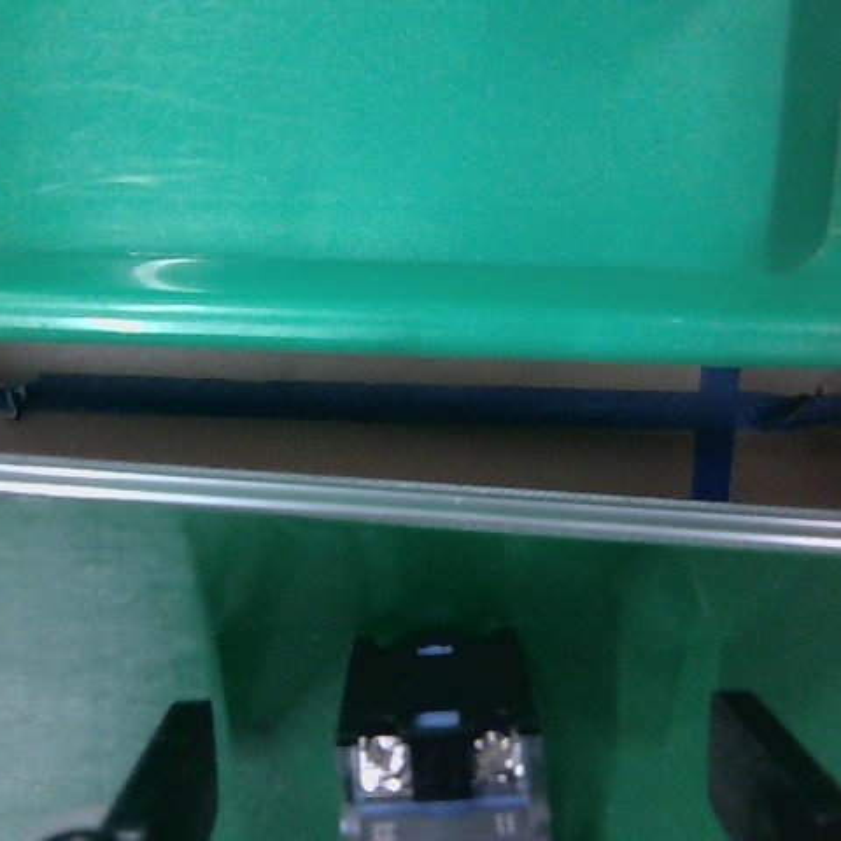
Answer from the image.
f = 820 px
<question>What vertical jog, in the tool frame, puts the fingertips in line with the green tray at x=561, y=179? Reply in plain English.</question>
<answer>Estimate: 0.111 metres up.</answer>
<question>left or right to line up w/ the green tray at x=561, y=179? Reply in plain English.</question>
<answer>I'm going with right.</answer>
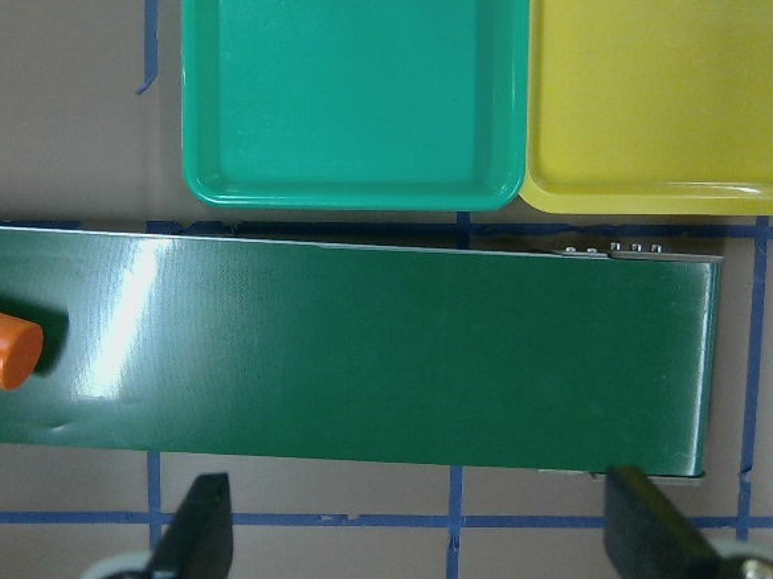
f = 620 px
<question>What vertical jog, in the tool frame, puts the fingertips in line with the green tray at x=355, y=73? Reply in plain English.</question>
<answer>Estimate: 0.166 metres up.</answer>
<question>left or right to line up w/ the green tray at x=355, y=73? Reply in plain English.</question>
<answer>I'm going with left.</answer>
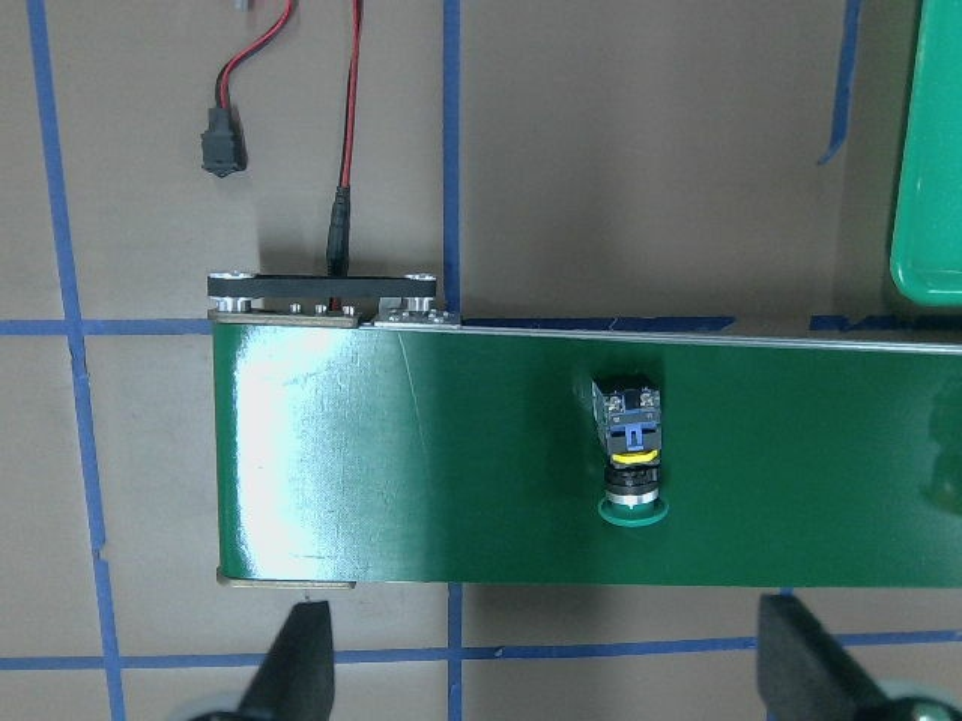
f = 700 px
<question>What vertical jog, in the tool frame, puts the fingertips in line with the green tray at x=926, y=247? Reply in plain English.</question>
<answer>Estimate: 0.100 metres up.</answer>
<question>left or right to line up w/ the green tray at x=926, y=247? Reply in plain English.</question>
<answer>I'm going with right.</answer>
